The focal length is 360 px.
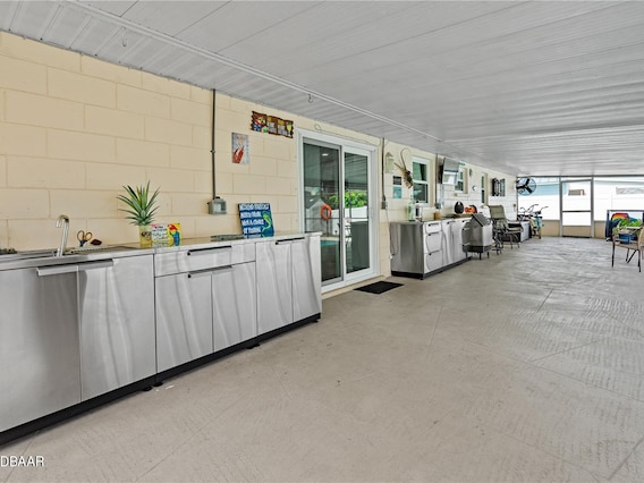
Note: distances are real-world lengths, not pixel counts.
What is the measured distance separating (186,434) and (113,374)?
0.70 meters

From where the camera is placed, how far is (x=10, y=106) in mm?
2395

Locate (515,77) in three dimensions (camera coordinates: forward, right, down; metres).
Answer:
(3.53, 1.86, -1.58)

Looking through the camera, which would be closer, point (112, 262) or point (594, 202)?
point (112, 262)

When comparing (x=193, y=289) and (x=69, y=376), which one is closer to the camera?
(x=69, y=376)

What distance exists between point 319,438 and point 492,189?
11756mm

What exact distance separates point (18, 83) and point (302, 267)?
2.65 metres

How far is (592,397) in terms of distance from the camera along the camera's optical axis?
7.76 ft

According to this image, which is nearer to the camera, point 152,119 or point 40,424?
point 40,424

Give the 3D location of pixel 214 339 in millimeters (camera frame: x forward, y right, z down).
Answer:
(2927, -864, 790)

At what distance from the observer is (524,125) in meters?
5.61

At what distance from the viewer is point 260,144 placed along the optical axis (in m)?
4.15

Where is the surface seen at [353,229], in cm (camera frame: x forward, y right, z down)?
(591, 50, -19)

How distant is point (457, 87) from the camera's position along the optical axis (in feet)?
12.5

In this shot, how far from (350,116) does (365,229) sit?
2.04m

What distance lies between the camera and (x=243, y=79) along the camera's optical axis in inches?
133

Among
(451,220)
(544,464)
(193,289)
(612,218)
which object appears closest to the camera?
(544,464)

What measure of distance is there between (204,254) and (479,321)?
9.73ft

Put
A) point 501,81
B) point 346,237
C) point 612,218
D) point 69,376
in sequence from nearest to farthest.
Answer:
1. point 69,376
2. point 501,81
3. point 346,237
4. point 612,218

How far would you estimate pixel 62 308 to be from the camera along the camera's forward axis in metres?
2.11

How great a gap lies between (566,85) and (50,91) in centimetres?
461

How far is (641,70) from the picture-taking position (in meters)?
3.38

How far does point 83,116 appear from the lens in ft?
8.97
